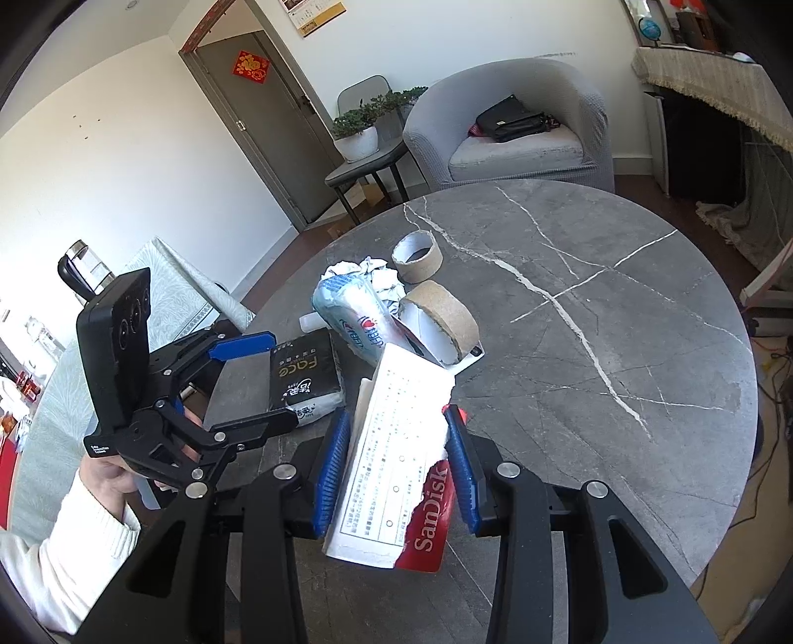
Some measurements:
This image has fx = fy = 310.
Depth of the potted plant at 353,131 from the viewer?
1112 millimeters
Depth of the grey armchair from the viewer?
698 millimeters
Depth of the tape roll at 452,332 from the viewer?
156 millimeters
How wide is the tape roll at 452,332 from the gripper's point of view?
29 millimeters
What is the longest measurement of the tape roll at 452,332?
46 millimeters
